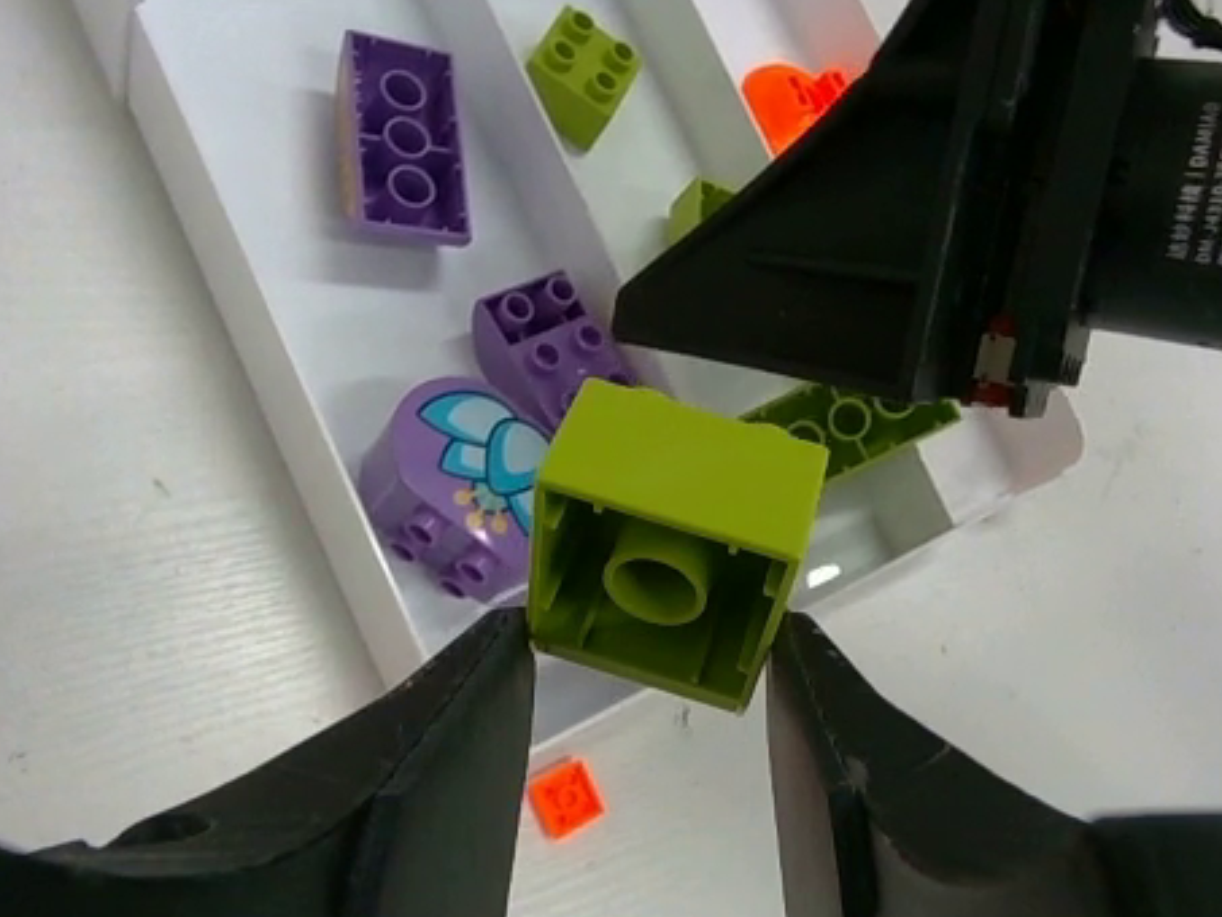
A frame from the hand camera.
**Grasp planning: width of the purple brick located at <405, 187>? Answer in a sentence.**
Width-wise, the purple brick located at <405, 187> comes in at 3.5 cm.

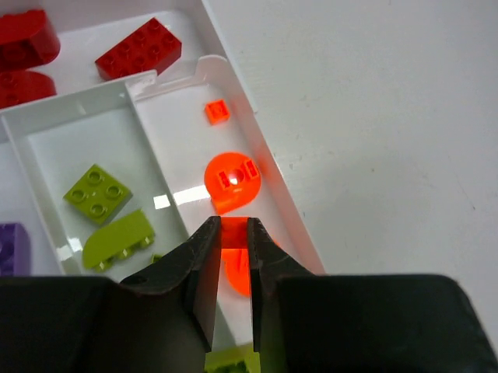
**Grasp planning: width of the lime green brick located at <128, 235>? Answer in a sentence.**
Width-wise, the lime green brick located at <128, 235> comes in at 2.5 cm.

